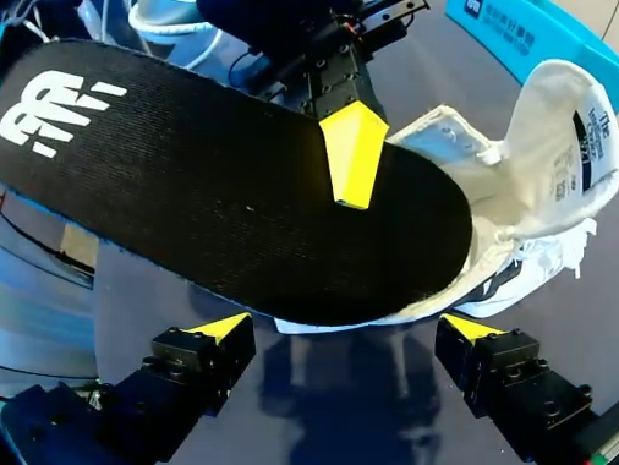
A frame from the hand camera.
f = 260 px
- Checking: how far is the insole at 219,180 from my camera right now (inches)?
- 3.0in, roughly.
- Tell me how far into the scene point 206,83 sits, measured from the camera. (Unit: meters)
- Somewhere near 0.070m.
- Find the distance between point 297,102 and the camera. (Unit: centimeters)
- Its depth is about 11.6cm.
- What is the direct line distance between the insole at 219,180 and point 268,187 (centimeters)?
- Around 1.7cm, point to point.
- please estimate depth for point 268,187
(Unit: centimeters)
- Roughly 8.4cm from the viewpoint.
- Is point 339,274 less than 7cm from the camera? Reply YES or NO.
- NO.
